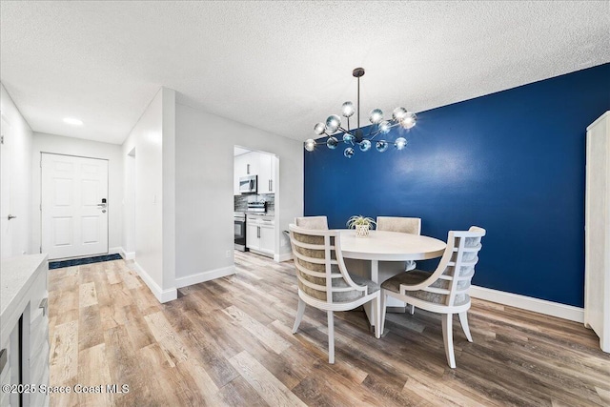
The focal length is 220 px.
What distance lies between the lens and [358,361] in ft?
5.21

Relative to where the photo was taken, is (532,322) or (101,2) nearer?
(101,2)

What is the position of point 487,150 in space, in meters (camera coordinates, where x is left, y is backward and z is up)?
(-2.19, -2.64, 0.64)

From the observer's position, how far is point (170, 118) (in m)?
2.56

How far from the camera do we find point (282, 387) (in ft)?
4.49

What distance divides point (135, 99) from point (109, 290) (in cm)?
245

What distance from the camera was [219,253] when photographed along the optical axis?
10.9 feet

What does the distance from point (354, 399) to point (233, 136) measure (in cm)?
341

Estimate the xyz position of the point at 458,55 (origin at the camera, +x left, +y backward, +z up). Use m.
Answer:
(-1.38, -1.97, 1.32)

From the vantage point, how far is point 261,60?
2.03 m

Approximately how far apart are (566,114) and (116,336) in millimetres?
4697

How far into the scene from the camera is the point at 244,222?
5.14 metres

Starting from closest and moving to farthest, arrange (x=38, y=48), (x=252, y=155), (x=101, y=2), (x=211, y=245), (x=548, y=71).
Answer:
(x=101, y=2)
(x=38, y=48)
(x=548, y=71)
(x=211, y=245)
(x=252, y=155)

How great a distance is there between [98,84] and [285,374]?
3.40 metres

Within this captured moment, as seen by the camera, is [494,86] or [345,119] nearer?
[494,86]

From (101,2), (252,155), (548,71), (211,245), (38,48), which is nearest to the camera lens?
(101,2)

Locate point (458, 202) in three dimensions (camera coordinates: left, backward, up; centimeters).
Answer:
(-198, -283, 1)

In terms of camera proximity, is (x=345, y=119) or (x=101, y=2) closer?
(x=101, y=2)

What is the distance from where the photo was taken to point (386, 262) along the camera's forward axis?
7.55 feet

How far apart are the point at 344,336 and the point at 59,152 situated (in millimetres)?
5904

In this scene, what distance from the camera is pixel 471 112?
108 inches

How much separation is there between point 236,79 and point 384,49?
149cm

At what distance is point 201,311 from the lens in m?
2.29
